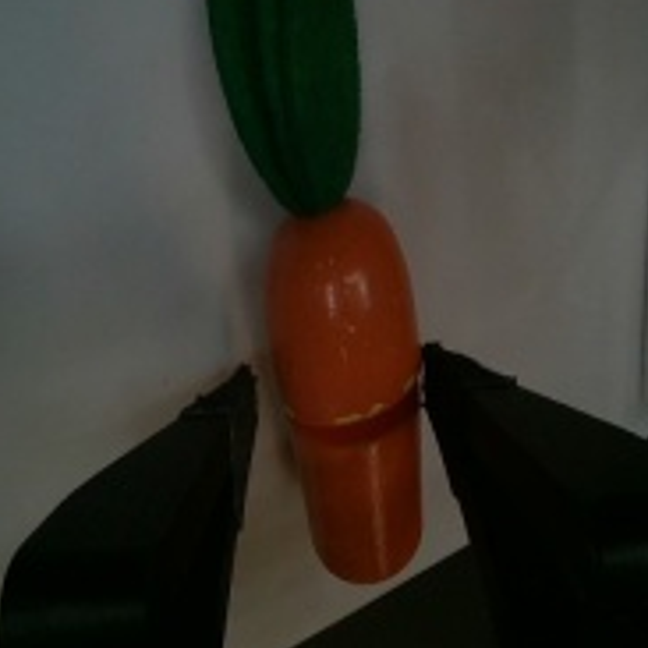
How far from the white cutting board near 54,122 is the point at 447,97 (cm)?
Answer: 9.9
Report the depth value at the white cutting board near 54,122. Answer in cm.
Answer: 12.6
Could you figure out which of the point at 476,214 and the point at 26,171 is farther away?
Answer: point at 476,214
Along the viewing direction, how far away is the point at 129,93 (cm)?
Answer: 12.8
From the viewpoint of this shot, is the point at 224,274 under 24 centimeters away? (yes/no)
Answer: Yes
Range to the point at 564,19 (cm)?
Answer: 15.0
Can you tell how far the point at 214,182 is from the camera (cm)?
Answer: 13.9
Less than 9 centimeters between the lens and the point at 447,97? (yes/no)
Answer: No
